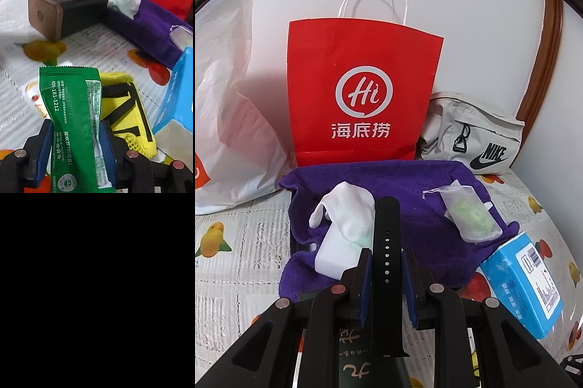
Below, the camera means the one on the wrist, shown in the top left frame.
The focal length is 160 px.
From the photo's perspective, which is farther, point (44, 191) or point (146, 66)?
point (146, 66)

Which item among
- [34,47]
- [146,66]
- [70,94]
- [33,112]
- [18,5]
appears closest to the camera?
[70,94]

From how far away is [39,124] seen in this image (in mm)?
149

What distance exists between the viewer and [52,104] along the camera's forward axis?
0.395 feet

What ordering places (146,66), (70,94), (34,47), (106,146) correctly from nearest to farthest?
(106,146), (70,94), (34,47), (146,66)

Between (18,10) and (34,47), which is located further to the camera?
(18,10)

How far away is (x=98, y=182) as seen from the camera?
0.112 m

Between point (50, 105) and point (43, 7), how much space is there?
16.1 centimetres

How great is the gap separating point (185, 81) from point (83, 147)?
5.07 inches

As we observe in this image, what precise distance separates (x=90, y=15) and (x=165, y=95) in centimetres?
17.6

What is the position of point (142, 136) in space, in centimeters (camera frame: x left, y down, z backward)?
(-4.7, 4.0, -14.8)

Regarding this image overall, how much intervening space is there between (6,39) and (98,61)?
0.491 feet

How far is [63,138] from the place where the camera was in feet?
0.376

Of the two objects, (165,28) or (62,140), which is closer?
(62,140)

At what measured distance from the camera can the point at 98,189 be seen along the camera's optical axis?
10.9 centimetres

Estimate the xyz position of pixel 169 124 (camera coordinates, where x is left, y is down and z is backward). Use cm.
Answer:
(-6.7, 2.6, -13.1)

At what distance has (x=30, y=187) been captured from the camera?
2.58 inches

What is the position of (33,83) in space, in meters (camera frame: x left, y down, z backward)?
(0.074, -0.015, -0.174)

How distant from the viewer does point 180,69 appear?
190mm

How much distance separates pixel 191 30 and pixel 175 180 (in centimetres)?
42.6

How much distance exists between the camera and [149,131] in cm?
15.1

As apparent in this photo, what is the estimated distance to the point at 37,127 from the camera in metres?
0.147

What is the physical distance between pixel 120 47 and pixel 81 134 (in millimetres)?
182
